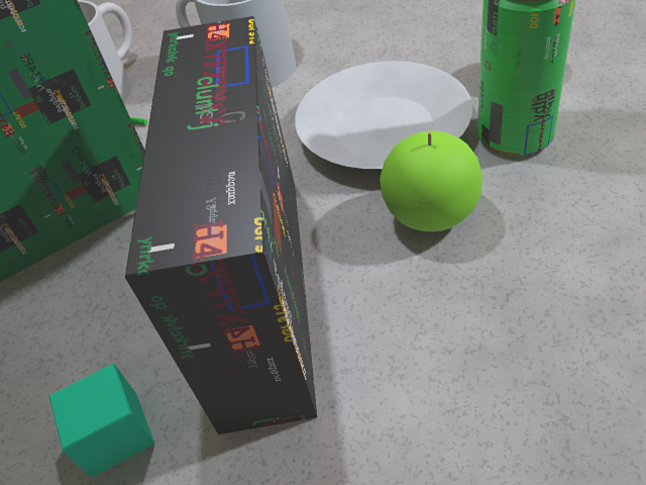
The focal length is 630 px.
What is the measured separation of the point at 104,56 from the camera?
0.629 metres

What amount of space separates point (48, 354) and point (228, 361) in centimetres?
18.8

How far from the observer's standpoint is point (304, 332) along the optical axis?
0.399 meters

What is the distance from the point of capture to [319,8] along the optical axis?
2.449ft

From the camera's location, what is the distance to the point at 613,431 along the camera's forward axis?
357 mm

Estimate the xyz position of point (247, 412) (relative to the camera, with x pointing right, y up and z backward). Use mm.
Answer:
(-44, -101, -378)

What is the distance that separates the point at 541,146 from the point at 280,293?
1.004ft

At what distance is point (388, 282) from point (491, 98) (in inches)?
6.73

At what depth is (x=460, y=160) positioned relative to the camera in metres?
0.438

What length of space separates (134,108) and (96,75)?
0.193 metres

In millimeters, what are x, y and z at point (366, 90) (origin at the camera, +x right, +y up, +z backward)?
(42, 146, -606)

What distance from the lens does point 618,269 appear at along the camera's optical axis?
0.433 metres

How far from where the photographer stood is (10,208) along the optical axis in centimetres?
48.3

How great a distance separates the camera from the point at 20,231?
498 mm

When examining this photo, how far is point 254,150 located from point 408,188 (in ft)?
0.479

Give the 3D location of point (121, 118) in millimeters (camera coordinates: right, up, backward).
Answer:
(-154, 95, -495)

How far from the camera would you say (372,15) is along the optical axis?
2.357 ft
